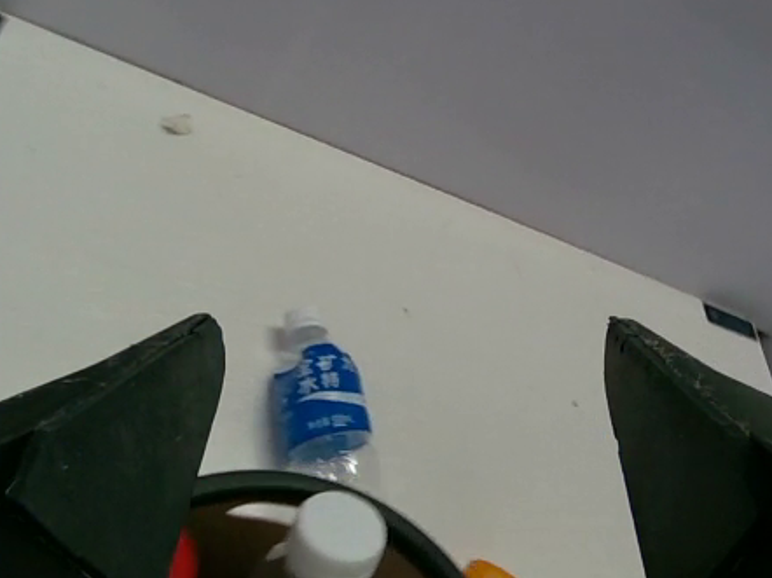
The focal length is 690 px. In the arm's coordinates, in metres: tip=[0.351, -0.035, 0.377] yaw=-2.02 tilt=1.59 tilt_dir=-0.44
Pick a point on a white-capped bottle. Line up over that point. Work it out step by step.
White-capped bottle: at (318, 386)
Where the gripper would land: (220, 501)
Gap right in the picture ≈ 0.103 m
Gap up in the picture ≈ 0.160 m
Picture right, in the arm's axes = (cos(yaw), sin(yaw)) = (cos(-2.02), sin(-2.02)) = (-0.434, -0.901)
Picture up, in the arm's axes = (-sin(yaw), cos(yaw)) = (0.901, -0.434)
Move = gap right · picture right + gap up · picture up = 0.103 · (-0.434, -0.901) + 0.160 · (0.901, -0.434) = (0.099, -0.162) m
Target = tip + move = (0.351, -0.035) + (0.099, -0.162) = (0.450, -0.197) m
Length of the move = √(0.099² + (-0.162)²) = 0.190 m
Lined up to begin with (within 0.02 m)? 0.190 ≥ 0.02, so no
